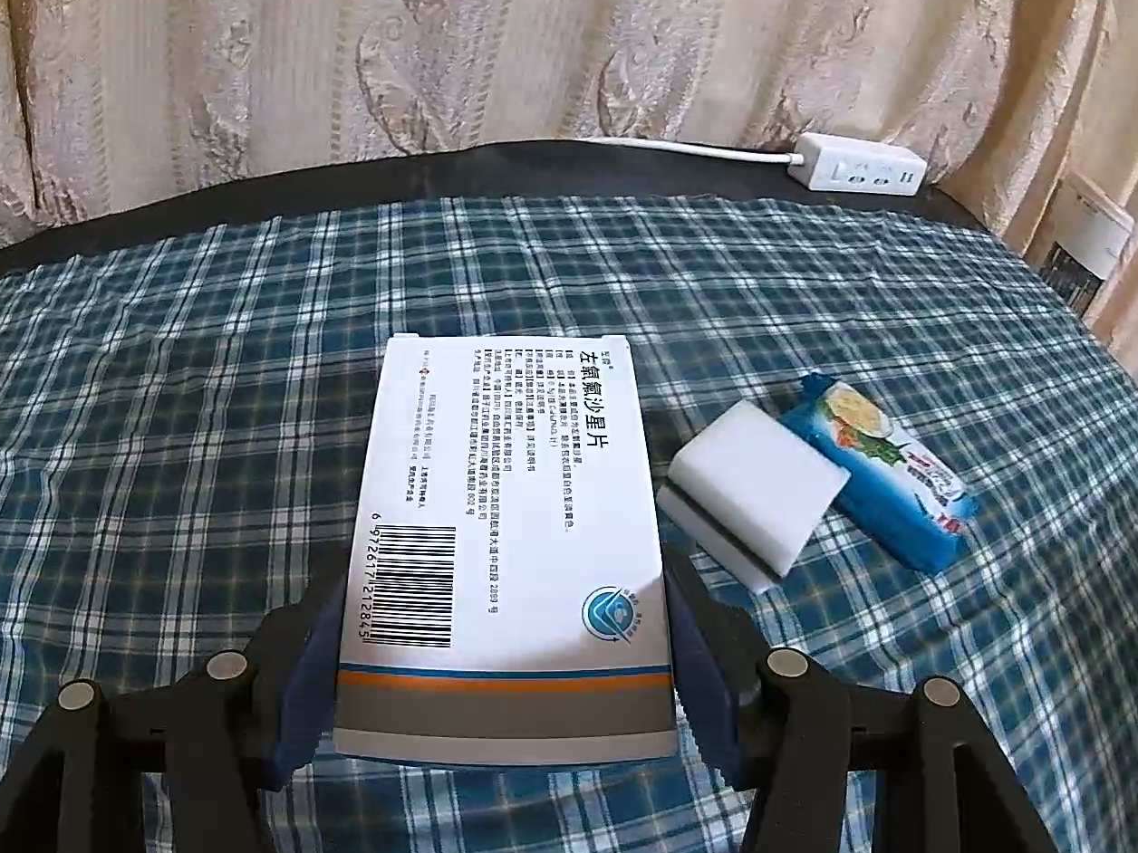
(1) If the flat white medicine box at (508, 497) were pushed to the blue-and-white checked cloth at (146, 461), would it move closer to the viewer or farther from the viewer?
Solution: farther
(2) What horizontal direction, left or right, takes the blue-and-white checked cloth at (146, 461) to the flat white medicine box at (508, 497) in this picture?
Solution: right
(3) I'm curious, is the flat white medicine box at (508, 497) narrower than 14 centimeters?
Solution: yes
